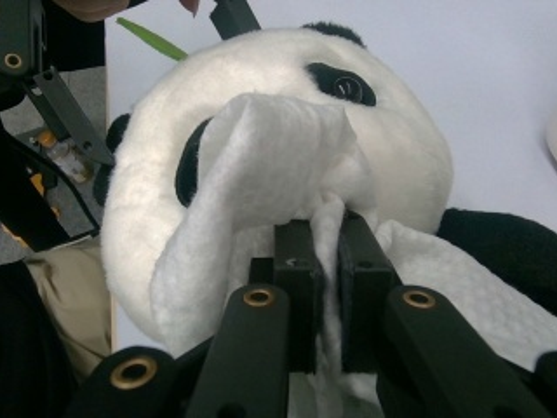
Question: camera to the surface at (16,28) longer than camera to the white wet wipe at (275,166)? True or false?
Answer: true

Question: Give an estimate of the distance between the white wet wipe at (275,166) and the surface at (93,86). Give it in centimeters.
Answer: 166.4 cm

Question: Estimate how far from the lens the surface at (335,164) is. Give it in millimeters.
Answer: 94 mm

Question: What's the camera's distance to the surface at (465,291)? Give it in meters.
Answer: 0.090 m

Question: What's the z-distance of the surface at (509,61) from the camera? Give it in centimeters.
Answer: 31.6 cm

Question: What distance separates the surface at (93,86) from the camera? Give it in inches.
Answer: 58.9 in

